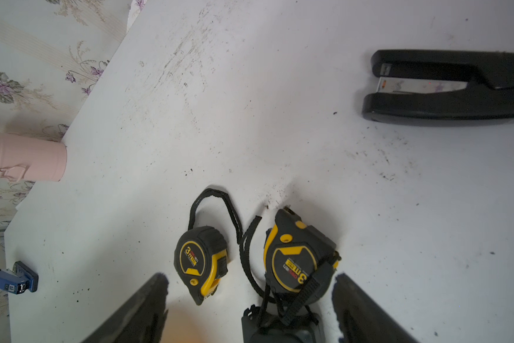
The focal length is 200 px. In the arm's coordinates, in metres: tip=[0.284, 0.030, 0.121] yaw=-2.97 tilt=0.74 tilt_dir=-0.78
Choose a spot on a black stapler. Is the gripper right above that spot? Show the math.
Black stapler: at (450, 85)
Going straight down, the gripper lands at: (293, 246)
Gap right in the picture: about 0.111 m
Gap up in the picture: about 0.114 m
Picture right, in the arm's axes = (cos(yaw), sin(yaw)) = (cos(-2.97), sin(-2.97)) = (-0.985, -0.171)
Picture up, in the arm's axes = (-sin(yaw), cos(yaw)) = (0.171, -0.985)
Move = gap right * picture right + gap up * picture up = 0.111 * (-0.985, -0.171) + 0.114 * (0.171, -0.985) = (-0.090, -0.131) m
Target = tip + move = (0.284, 0.030) + (-0.090, -0.131) = (0.194, -0.101) m
Length of the move = sqrt((-0.090)^2 + (-0.131)^2) = 0.159 m
Lined up (within 0.02 m)? 0.159 >= 0.02, so no
